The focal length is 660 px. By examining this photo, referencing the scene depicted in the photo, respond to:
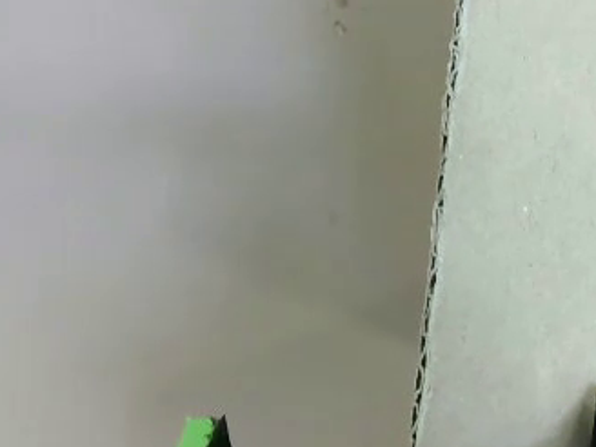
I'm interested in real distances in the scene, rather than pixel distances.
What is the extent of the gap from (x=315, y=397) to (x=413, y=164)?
0.106m

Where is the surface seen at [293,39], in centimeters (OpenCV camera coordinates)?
(-0.3, -7.5, 26.2)

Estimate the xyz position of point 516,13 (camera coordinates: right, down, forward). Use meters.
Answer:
(0.041, -0.040, 0.116)

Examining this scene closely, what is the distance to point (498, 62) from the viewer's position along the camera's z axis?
11.5cm

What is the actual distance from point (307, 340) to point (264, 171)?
0.234 ft

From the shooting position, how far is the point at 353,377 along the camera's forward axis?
27.2cm

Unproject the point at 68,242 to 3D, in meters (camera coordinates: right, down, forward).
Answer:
(-0.095, 0.008, 0.262)

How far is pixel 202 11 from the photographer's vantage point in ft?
0.852

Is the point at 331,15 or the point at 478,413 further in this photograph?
the point at 331,15

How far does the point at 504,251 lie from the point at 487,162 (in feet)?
0.057

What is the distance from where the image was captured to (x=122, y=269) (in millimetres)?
264

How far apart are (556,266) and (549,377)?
0.024 metres

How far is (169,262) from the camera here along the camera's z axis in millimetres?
265

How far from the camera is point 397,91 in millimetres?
266

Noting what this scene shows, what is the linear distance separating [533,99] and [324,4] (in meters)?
0.161

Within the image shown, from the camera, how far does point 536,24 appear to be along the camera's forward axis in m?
0.118

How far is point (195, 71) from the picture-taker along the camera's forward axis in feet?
0.856

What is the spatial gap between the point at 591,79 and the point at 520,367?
6.2cm

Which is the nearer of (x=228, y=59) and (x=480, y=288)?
(x=480, y=288)

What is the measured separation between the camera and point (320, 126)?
0.265 meters
